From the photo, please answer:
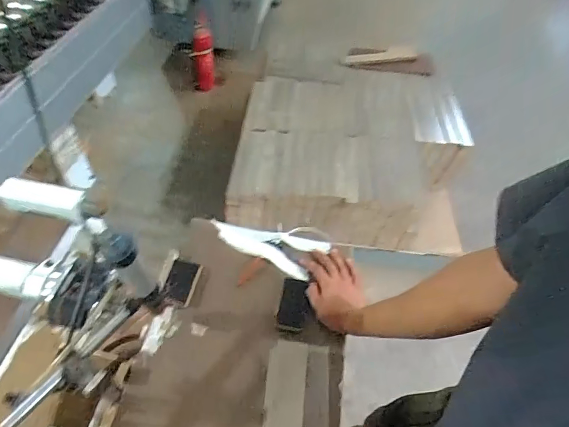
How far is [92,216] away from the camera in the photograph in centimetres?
85.7

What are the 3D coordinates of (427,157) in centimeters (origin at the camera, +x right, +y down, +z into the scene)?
(68.8, -27.1, 187.3)

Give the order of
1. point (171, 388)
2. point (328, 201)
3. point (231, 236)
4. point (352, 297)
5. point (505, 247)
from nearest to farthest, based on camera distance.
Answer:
point (505, 247), point (171, 388), point (352, 297), point (231, 236), point (328, 201)

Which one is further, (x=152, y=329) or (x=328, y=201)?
(x=328, y=201)

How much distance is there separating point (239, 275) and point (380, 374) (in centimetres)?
97.7

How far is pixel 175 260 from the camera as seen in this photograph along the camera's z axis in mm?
805

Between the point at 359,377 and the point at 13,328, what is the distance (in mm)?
1193

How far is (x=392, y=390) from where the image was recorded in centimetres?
148.8

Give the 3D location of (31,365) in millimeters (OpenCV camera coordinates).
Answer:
(-744, 447, 1044)

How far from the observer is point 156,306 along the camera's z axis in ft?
2.361

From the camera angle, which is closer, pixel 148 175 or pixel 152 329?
pixel 152 329

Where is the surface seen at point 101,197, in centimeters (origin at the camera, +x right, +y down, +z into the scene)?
(-92.7, -8.1, 182.9)

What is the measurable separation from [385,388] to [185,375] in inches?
42.18

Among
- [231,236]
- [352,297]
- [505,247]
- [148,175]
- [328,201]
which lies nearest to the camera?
[505,247]

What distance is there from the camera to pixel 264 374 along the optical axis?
69.5 centimetres

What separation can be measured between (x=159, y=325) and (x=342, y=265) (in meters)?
0.397

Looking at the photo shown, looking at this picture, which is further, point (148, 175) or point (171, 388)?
point (148, 175)

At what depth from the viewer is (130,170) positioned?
1.852 m

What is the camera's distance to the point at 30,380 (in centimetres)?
103.8

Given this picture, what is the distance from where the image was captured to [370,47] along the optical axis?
7.381 feet

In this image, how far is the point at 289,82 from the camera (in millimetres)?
2067

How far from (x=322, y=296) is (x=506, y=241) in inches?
15.51

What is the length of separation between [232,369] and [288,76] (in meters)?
1.686
